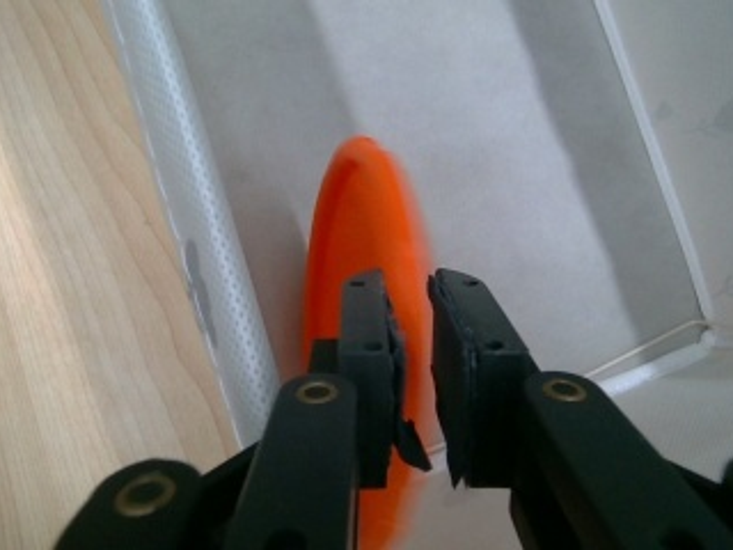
* **straight-line distance point column 285, row 427 to point column 578, row 299 (mm):** 269
* **point column 209, row 97/point column 285, row 427 farther from lens:** point column 209, row 97
* **point column 578, row 299 camera depth (mm):** 294
* **sensor-to-point column 209, row 228 distance (mm):** 71
* **camera depth of point column 347, row 44 (mm):** 282
* **camera depth of point column 49, row 264 (mm):** 243
